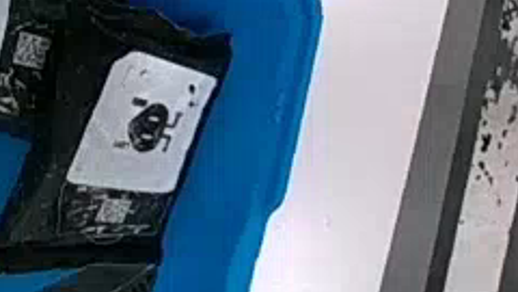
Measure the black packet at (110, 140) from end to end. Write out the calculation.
Real size ≈ 12.9 cm
Edge pixels: (67, 266), (156, 13)
Apparent size = √((156 - 67)² + (266 - 13)²) = 268 px
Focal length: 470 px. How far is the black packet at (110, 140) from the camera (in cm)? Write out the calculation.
Depth = focal length · real size / apparent size = 470 · 12.9 / 268 = 22.6 cm
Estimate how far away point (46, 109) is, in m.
0.202
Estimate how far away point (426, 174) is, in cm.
162.9
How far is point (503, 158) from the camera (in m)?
1.927
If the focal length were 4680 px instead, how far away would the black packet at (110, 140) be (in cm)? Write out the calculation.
Depth = focal length · real size / apparent size = 4680 · 12.9 / 268 = 225.3 cm
